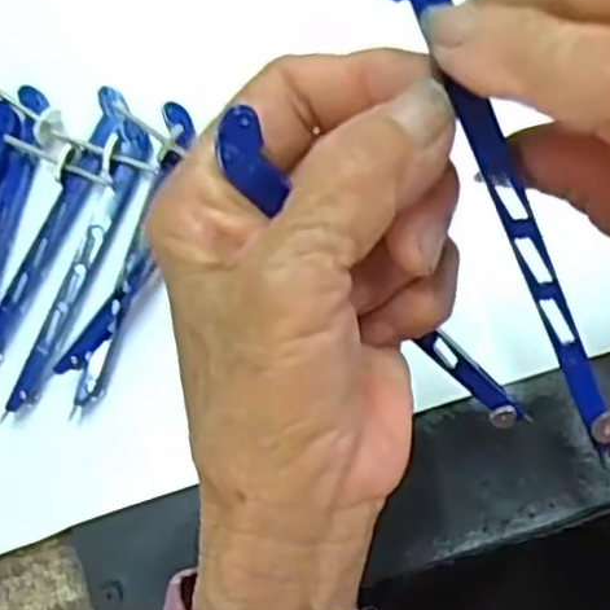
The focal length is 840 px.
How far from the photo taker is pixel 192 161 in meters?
0.194

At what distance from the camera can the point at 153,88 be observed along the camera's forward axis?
36.5 centimetres

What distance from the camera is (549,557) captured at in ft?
1.276

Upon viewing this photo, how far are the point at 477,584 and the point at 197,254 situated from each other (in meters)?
0.266

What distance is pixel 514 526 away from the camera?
0.279m

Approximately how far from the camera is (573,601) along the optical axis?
38.0cm

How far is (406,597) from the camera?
37.9 centimetres

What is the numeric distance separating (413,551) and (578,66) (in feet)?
0.581

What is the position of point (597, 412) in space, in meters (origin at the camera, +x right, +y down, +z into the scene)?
(0.072, 0.026, 0.200)

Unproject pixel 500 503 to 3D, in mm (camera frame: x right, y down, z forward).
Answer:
(69, 69, 283)

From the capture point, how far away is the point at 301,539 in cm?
18.4

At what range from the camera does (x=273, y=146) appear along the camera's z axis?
198 millimetres

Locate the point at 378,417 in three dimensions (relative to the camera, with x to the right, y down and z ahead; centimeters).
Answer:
(1.8, 2.7, 19.5)

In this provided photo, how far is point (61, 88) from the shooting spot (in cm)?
36.9

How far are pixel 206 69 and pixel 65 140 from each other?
0.204ft

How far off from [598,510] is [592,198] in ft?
0.435
